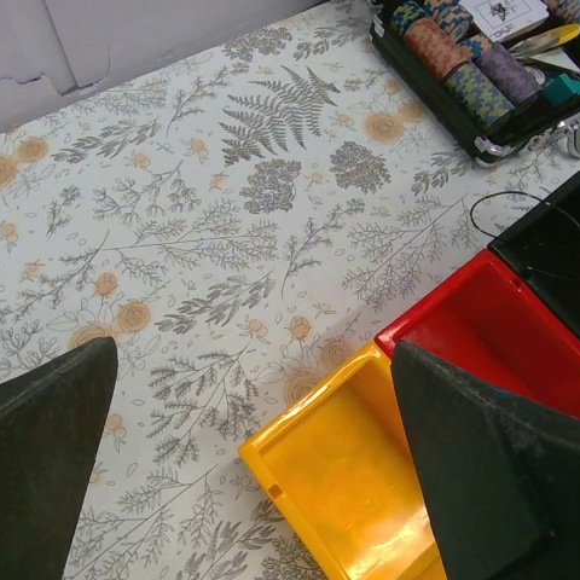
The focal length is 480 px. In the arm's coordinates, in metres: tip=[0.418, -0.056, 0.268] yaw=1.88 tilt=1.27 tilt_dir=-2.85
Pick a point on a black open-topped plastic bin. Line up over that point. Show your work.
Black open-topped plastic bin: pixel (575, 247)
Spot straight below the gripper: (238, 436)
Error right in the image ≈ 0.300 m
Error up in the image ≈ 0.164 m
Image right, in the arm's axes = (cos(yaw), sin(yaw)) = (cos(1.88), sin(1.88)) = (-0.304, 0.953)
Image up, in the arm's axes = (-sin(yaw), cos(yaw)) = (-0.953, -0.304)
Move = error right × image right + error up × image up = 0.300 × (-0.304, 0.953) + 0.164 × (-0.953, -0.304) = (-0.247, 0.236) m
New position = tip + move = (0.418, -0.056) + (-0.247, 0.236) = (0.171, 0.180) m
Distance to move = √((-0.247)² + 0.236²) = 0.342 m
Lined up before moving (within 0.02 m)? 0.342 ≥ 0.02, so no
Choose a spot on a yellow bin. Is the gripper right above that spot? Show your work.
Yellow bin: pixel (331, 462)
Spot straight below the gripper: (238, 436)
Error right in the image ≈ 0.073 m
Error up in the image ≈ -0.018 m
Image right, in the arm's axes = (cos(yaw), sin(yaw)) = (cos(1.88), sin(1.88)) = (-0.304, 0.953)
Image up, in the arm's axes = (-sin(yaw), cos(yaw)) = (-0.953, -0.304)
Move = error right × image right + error up × image up = 0.073 × (-0.304, 0.953) + (-0.018) × (-0.953, -0.304) = (-0.005, 0.075) m
New position = tip + move = (0.418, -0.056) + (-0.005, 0.075) = (0.413, 0.019) m
Distance to move = √((-0.005)² + 0.075²) = 0.075 m
Lined up (within 0.02 m)? 0.075 ≥ 0.02, so no
